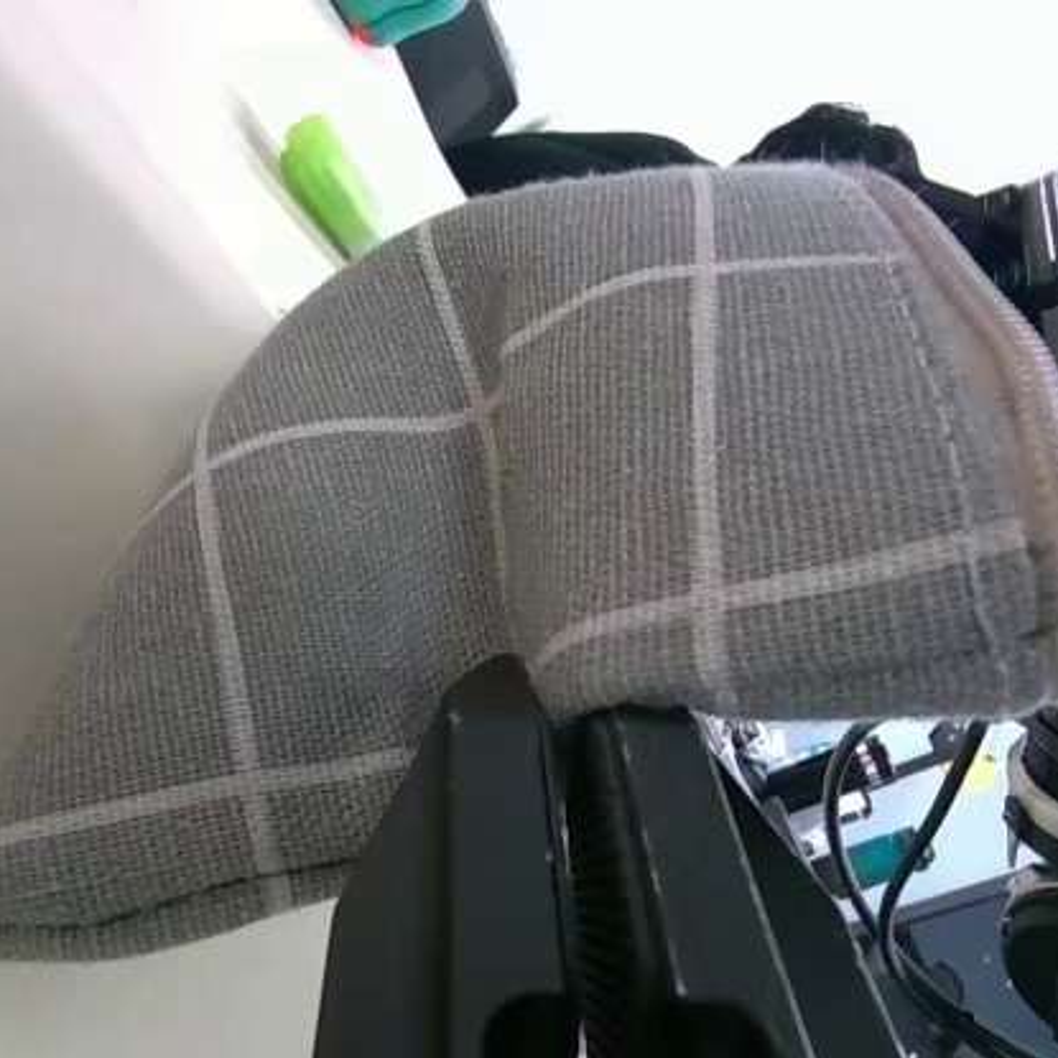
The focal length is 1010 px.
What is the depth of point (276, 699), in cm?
10.1
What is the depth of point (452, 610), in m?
0.107
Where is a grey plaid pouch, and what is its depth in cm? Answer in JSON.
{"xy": [704, 439], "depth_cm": 9.5}
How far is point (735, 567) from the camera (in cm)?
8.7
